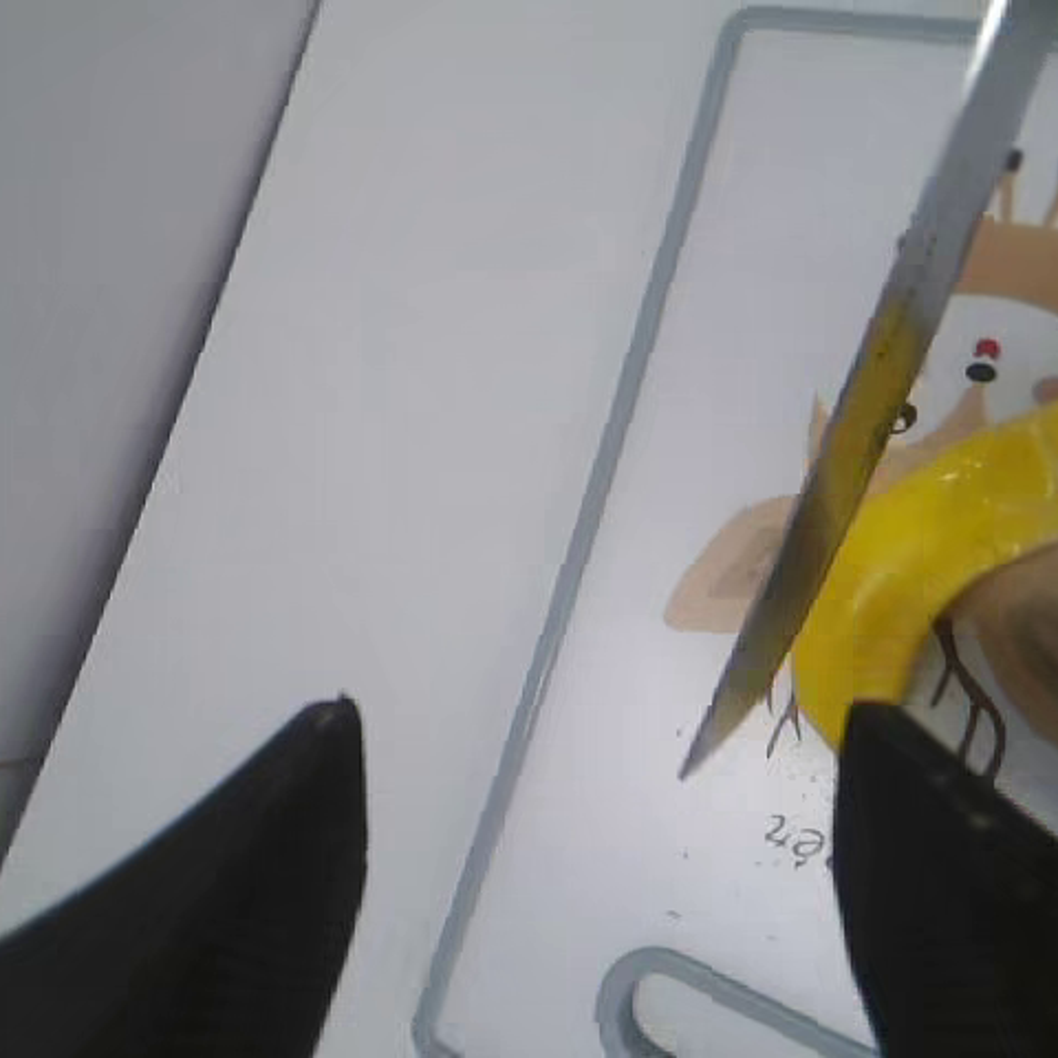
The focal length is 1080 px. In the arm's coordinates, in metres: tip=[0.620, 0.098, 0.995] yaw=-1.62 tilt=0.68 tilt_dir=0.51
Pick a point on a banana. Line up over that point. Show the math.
Banana: pixel (1012, 519)
Spot straight below the gripper: (874, 750)
Offset right in the picture ≈ 0.041 m
Offset up in the picture ≈ 0.059 m
Picture right, in the arm's axes = (cos(yaw), sin(yaw)) = (cos(-1.62), sin(-1.62)) = (-0.049, -0.999)
Picture up, in the arm's axes = (-sin(yaw), cos(yaw)) = (0.999, -0.049)
Move = offset right × picture right + offset up × picture up = 0.041 × (-0.049, -0.999) + 0.059 × (0.999, -0.049) = (0.057, -0.044) m
Goal = tip + move = (0.620, 0.098) + (0.057, -0.044) = (0.677, 0.054) m
Length of the move = √(0.057² + (-0.044)²) = 0.072 m
Lined up before moving (within 0.02 m)? 0.072 ≥ 0.02, so no
